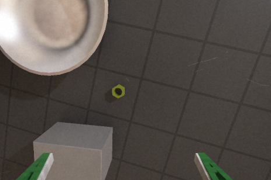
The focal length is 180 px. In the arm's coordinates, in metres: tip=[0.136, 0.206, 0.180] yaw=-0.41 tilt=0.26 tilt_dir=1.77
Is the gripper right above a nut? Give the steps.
Nut: at (115, 93)
Where the gripper would land: (137, 99)
Offset right in the image ≈ -0.024 m
Offset up in the image ≈ 0.008 m
Image right, in the arm's axes = (cos(yaw), sin(yaw)) = (cos(-0.41), sin(-0.41)) = (0.917, -0.399)
Image up, in the arm's axes = (-sin(yaw), cos(yaw)) = (0.399, 0.917)
Move = offset right × image right + offset up × image up = -0.024 × (0.917, -0.399) + 0.008 × (0.399, 0.917) = (-0.019, 0.017) m
New position = tip + move = (0.136, 0.206) + (-0.019, 0.017) = (0.117, 0.223) m
Length of the move = √((-0.019)² + 0.017²) = 0.025 m
Lined up (within 0.02 m)? 0.025 ≥ 0.02, so no
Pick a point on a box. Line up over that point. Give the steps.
Box: at (77, 153)
Where the gripper would land: (137, 99)
Offset right in the image ≈ -0.053 m
Offset up in the image ≈ -0.039 m
Image right, in the arm's axes = (cos(yaw), sin(yaw)) = (cos(-0.41), sin(-0.41)) = (0.917, -0.399)
Image up, in the arm's axes = (-sin(yaw), cos(yaw)) = (0.399, 0.917)
Move = offset right × image right + offset up × image up = -0.053 × (0.917, -0.399) + (-0.039) × (0.399, 0.917) = (-0.064, -0.015) m
New position = tip + move = (0.136, 0.206) + (-0.064, -0.015) = (0.072, 0.191) m
Length of the move = √((-0.064)² + (-0.015)²) = 0.066 m
Lined up already (within 0.02 m)? 0.066 ≥ 0.02, so no
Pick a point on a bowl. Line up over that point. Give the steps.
Bowl: at (46, 16)
Where the gripper would land: (137, 99)
Offset right in the image ≈ -0.100 m
Offset up in the image ≈ 0.093 m
Image right, in the arm's axes = (cos(yaw), sin(yaw)) = (cos(-0.41), sin(-0.41)) = (0.917, -0.399)
Image up, in the arm's axes = (-sin(yaw), cos(yaw)) = (0.399, 0.917)
Move = offset right × image right + offset up × image up = -0.100 × (0.917, -0.399) + 0.093 × (0.399, 0.917) = (-0.055, 0.125) m
New position = tip + move = (0.136, 0.206) + (-0.055, 0.125) = (0.081, 0.331) m
Length of the move = √((-0.055)² + 0.125²) = 0.137 m
Lined up already (within 0.02 m)? 0.137 ≥ 0.02, so no
